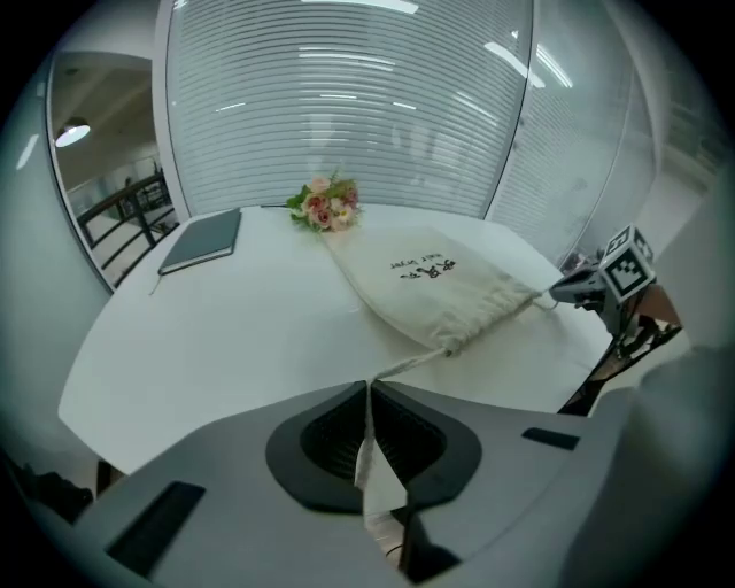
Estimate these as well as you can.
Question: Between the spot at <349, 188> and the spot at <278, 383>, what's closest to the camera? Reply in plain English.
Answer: That would be the spot at <278, 383>.

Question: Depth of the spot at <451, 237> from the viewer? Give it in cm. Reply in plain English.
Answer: The camera is 39.8 cm from the spot at <451, 237>.

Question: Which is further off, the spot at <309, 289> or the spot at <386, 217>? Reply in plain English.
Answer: The more distant is the spot at <386, 217>.

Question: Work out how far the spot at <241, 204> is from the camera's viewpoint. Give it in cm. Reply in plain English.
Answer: About 43.1 cm from the camera.

